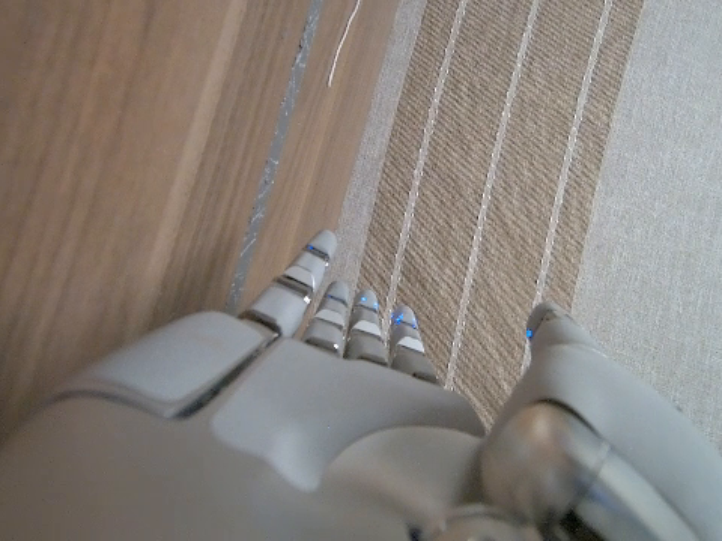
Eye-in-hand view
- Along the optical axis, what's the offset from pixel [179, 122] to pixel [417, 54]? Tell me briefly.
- Roughly 338 millimeters farther from the camera.
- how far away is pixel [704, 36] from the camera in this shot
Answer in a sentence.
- The camera is 457 millimeters from pixel [704, 36].
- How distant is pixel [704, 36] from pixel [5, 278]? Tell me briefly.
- Looks like 784 millimeters.
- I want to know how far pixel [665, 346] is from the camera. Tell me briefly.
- Depth: 437 millimeters.
